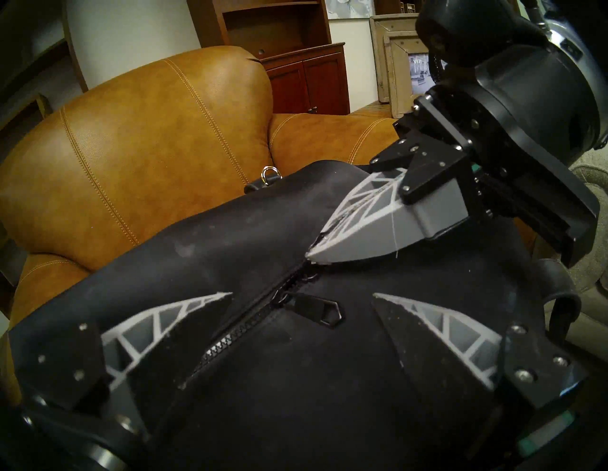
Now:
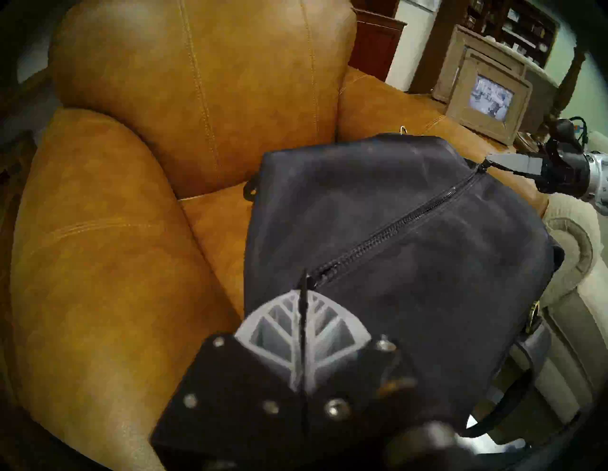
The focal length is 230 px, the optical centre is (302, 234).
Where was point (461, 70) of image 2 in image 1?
[387, 60]
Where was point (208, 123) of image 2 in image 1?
[130, 233]
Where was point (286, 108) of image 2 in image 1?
[206, 188]
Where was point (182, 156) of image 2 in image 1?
hidden
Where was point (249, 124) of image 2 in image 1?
[171, 218]
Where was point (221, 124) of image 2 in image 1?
[143, 229]
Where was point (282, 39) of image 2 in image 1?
[175, 126]
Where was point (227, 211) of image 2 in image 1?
hidden
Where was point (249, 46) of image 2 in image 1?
[143, 148]
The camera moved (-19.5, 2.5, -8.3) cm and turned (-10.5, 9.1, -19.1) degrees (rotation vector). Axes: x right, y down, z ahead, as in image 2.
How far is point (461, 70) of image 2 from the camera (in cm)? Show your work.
Match in image 1: (387, 60)
Lens distortion: too large to triangulate
Estimated depth ≈ 62.3 cm
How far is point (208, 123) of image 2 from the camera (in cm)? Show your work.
Match in image 1: (130, 233)
Lens distortion: too large to triangulate
Estimated depth ≈ 44.3 cm
